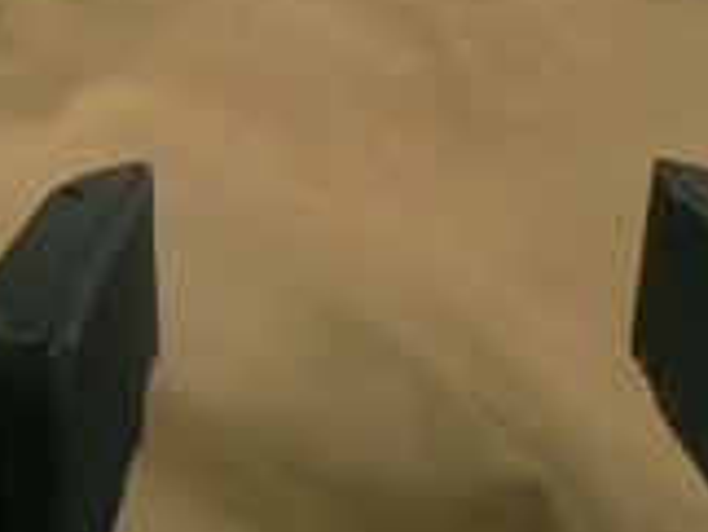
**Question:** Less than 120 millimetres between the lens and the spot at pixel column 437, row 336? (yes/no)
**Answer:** No

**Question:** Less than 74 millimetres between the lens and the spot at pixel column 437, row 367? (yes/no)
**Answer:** No

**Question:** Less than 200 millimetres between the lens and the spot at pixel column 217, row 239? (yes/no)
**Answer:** Yes

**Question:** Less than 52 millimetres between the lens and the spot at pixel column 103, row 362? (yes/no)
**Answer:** No

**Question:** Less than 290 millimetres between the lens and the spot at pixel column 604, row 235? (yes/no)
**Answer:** Yes

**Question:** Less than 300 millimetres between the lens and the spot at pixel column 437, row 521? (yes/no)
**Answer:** Yes

